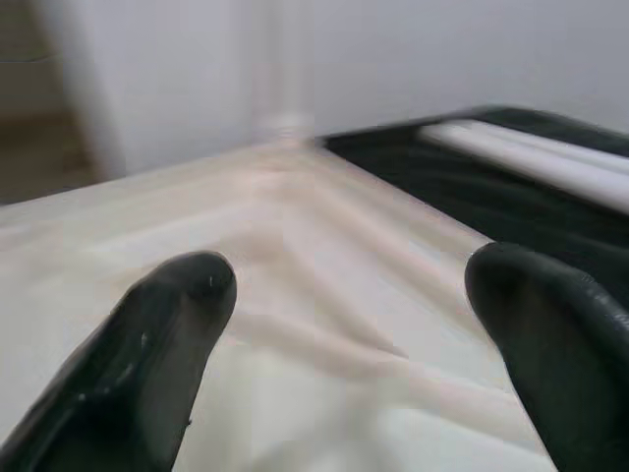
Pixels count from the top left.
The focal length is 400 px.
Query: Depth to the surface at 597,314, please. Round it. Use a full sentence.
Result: From the lens, the surface at 597,314 is about 0.06 m away.
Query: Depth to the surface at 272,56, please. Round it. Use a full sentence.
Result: From the lens, the surface at 272,56 is about 0.48 m away.
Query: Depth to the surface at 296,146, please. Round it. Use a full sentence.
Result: From the lens, the surface at 296,146 is about 0.52 m away.
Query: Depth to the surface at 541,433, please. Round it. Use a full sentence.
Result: From the lens, the surface at 541,433 is about 0.08 m away.
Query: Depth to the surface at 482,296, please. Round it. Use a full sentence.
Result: From the lens, the surface at 482,296 is about 0.09 m away.
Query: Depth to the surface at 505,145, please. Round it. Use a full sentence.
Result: From the lens, the surface at 505,145 is about 0.53 m away.
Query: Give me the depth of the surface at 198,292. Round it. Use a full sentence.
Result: By my estimate, the surface at 198,292 is 0.08 m from the camera.
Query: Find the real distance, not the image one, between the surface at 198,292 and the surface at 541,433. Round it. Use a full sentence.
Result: The distance from the surface at 198,292 to the surface at 541,433 is 0.07 m.
